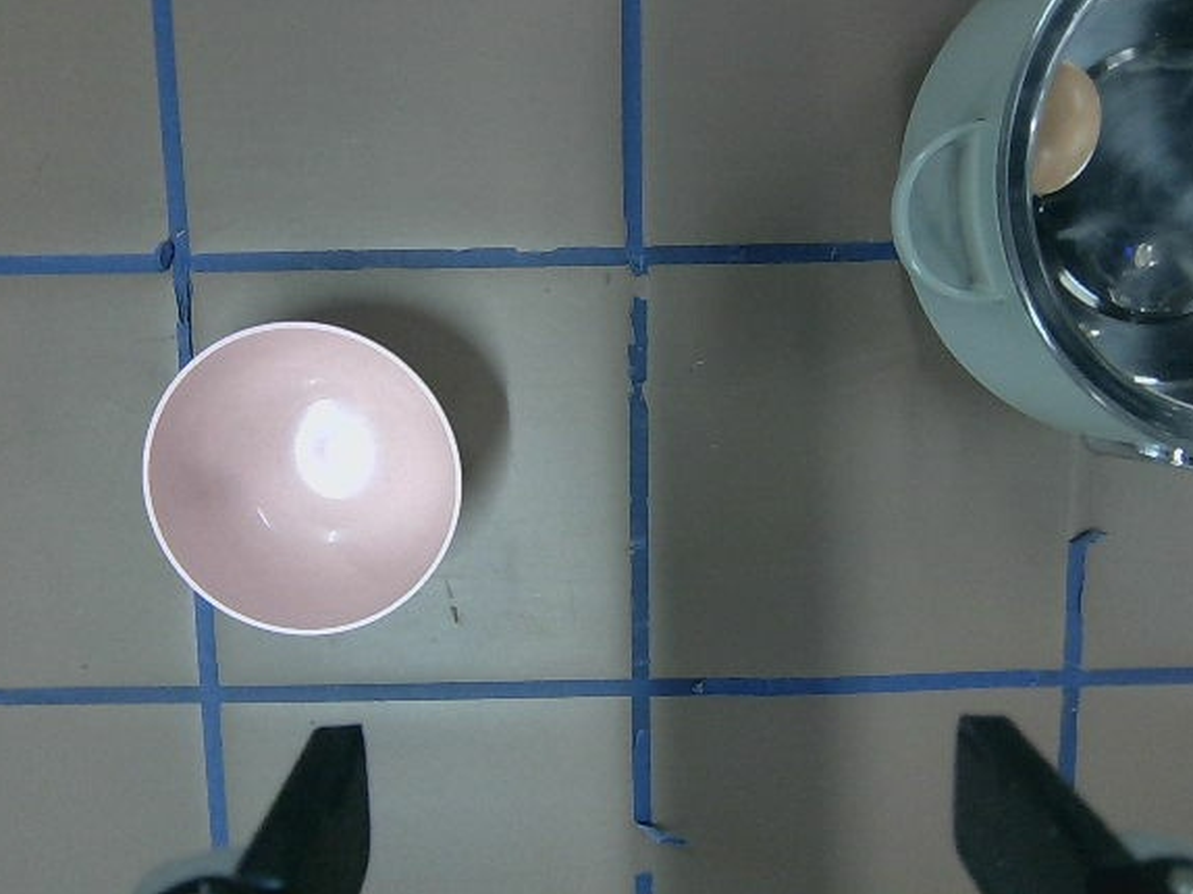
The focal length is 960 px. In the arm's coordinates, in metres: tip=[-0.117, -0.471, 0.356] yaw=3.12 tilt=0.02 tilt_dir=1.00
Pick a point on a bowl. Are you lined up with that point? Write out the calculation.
Bowl: pixel (304, 470)
Spot straight below the gripper: (609, 427)
Offset right in the image ≈ -0.163 m
Offset up in the image ≈ -0.021 m
Image right, in the arm's axes = (cos(yaw), sin(yaw)) = (cos(3.12), sin(3.12)) = (-1.000, 0.022)
Image up, in the arm's axes = (-sin(yaw), cos(yaw)) = (-0.022, -1.000)
Move = offset right · image right + offset up · image up = -0.163 · (-1.000, 0.022) + (-0.021) · (-0.022, -1.000) = (0.163, 0.017) m
New position = tip + move = (-0.117, -0.471) + (0.163, 0.017) = (0.046, -0.454) m
Distance to move = √(0.163² + 0.017²) = 0.164 m
Lined up (within 0.02 m)? 0.164 ≥ 0.02, so no
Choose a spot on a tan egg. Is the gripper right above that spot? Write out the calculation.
Tan egg: pixel (1069, 115)
Spot straight below the gripper: (609, 427)
Offset right in the image ≈ 0.202 m
Offset up in the image ≈ 0.146 m
Image right, in the arm's axes = (cos(yaw), sin(yaw)) = (cos(3.12), sin(3.12)) = (-1.000, 0.022)
Image up, in the arm's axes = (-sin(yaw), cos(yaw)) = (-0.022, -1.000)
Move = offset right · image right + offset up · image up = 0.202 · (-1.000, 0.022) + 0.146 · (-0.022, -1.000) = (-0.205, -0.142) m
New position = tip + move = (-0.117, -0.471) + (-0.205, -0.142) = (-0.322, -0.613) m
Distance to move = √((-0.205)² + (-0.142)²) = 0.249 m
Lined up (within 0.02 m)? 0.249 ≥ 0.02, so no
